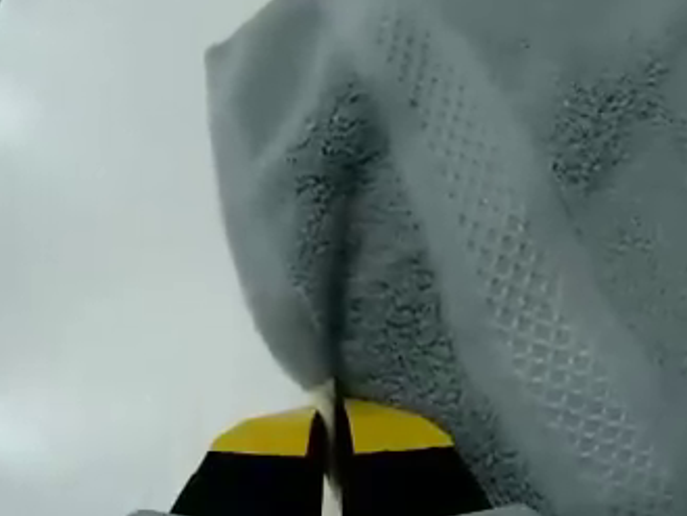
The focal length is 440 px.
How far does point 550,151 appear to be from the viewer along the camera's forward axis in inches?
4.32

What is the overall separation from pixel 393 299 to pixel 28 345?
0.26 metres

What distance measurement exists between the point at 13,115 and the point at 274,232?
39.2 centimetres

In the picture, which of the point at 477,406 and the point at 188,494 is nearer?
the point at 188,494

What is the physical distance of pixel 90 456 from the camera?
0.625 feet

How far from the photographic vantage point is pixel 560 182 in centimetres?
10.8

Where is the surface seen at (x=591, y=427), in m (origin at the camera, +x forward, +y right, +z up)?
(0.093, 0.062, -0.043)

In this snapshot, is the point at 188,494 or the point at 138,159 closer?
the point at 188,494

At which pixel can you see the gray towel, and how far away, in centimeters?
(619, 214), 9.9 centimeters

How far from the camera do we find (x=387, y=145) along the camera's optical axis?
0.437ft

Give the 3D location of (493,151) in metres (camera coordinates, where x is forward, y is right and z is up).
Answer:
(0.117, 0.043, 0.029)

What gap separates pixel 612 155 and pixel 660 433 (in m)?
0.07

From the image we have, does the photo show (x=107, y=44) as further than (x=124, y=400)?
Yes

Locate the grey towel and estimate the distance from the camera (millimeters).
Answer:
[619,172], 100 millimeters

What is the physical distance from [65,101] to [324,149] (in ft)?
0.85

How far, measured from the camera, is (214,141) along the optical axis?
0.597 ft

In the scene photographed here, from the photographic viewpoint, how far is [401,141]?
0.429ft

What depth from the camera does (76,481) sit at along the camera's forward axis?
0.640 feet

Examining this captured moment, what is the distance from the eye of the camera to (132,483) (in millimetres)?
173
